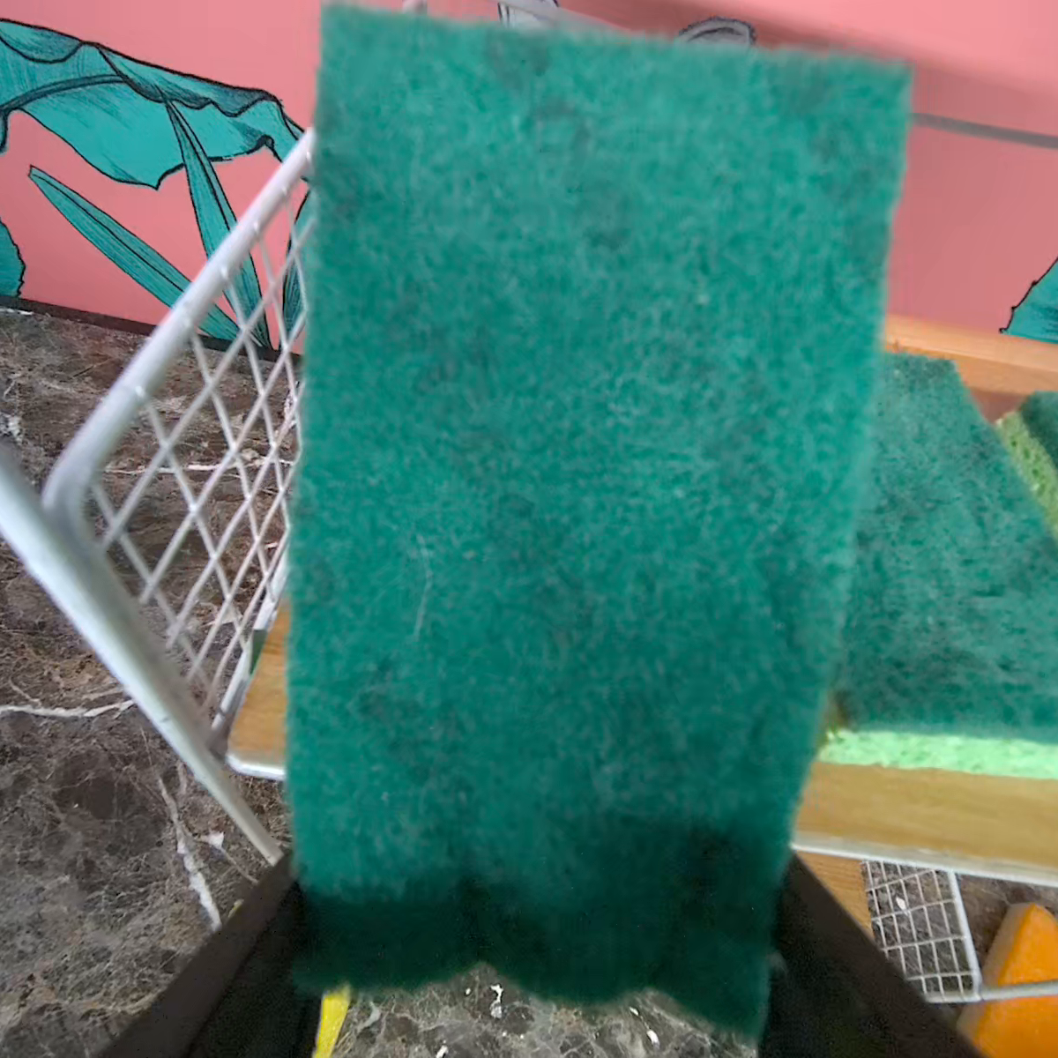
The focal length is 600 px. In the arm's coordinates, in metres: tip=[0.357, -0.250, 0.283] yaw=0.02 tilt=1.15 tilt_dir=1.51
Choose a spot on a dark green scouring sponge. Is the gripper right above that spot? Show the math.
Dark green scouring sponge: pixel (579, 477)
Where the gripper would land: (424, 973)
Error right in the picture ≈ -0.005 m, ignoring height (the point only appears right of the landing spot because of the viewpoint)
Error up in the picture ≈ 0.024 m
Picture right, in the arm's axes = (cos(yaw), sin(yaw)) = (cos(0.02), sin(0.02)) = (1.000, 0.020)
Picture up, in the arm's axes = (-sin(yaw), cos(yaw)) = (-0.020, 1.000)
Move = error right × picture right + error up × picture up = -0.005 × (1.000, 0.020) + 0.024 × (-0.020, 1.000) = (-0.005, 0.024) m
Goal = tip + move = (0.357, -0.250) + (-0.005, 0.024) = (0.352, -0.226) m
Length of the move = √((-0.005)² + 0.024²) = 0.025 m
Lined up (within 0.02 m)? 0.025 ≥ 0.02, so no
